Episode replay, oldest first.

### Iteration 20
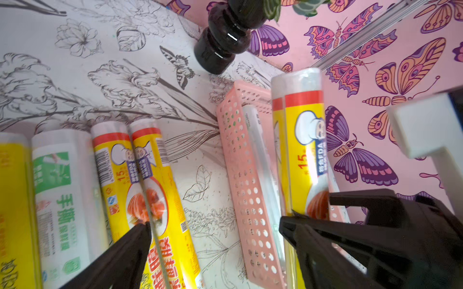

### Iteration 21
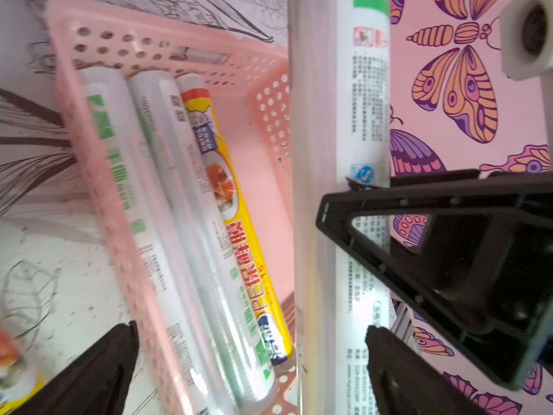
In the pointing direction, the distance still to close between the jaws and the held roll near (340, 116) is 5.8 cm.
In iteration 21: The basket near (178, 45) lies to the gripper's left.
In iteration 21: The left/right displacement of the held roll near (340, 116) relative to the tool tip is 4.1 cm to the right.
